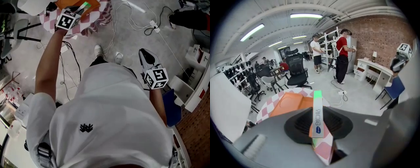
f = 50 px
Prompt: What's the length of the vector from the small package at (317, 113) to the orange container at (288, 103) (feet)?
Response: roughly 0.7 feet

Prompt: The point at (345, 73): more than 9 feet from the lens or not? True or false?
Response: false

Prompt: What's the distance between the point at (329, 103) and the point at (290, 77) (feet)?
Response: Estimated: 4.0 feet.

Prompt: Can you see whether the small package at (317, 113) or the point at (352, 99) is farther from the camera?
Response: The point at (352, 99) is the farther one.

